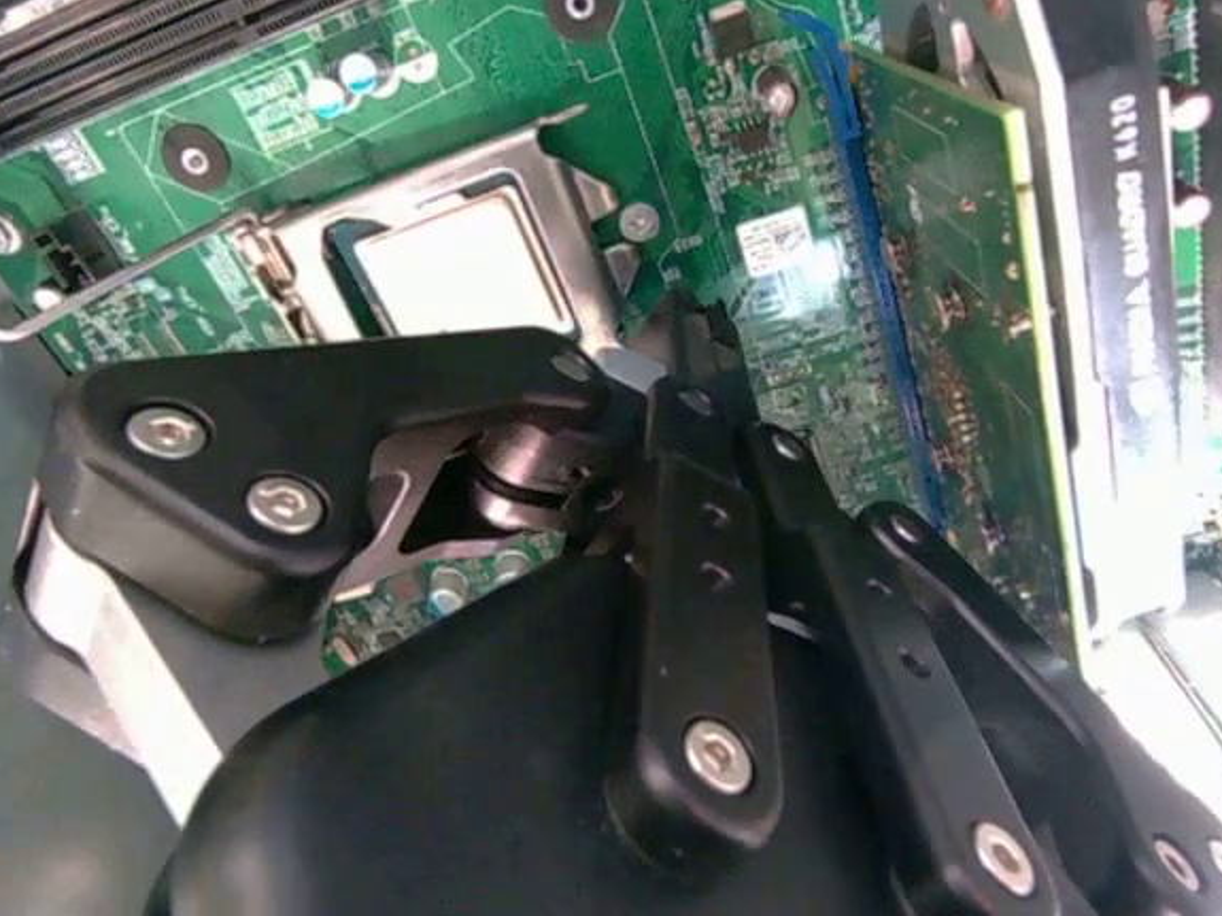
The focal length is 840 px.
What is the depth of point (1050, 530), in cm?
10.5
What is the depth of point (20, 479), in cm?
16.6
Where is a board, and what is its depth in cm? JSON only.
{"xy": [647, 90], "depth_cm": 14.6}
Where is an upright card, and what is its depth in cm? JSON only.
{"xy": [963, 321], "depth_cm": 11.3}
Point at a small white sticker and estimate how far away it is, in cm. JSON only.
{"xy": [785, 245], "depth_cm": 16.0}
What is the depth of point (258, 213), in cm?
15.5
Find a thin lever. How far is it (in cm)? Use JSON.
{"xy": [149, 264], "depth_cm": 15.7}
